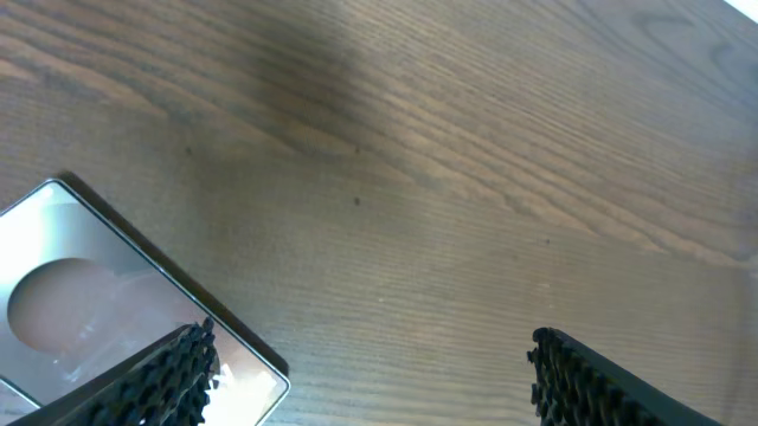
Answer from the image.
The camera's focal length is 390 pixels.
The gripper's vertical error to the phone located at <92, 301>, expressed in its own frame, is 4.9 centimeters down.
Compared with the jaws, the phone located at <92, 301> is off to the left.
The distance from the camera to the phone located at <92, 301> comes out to 18.8 centimeters.
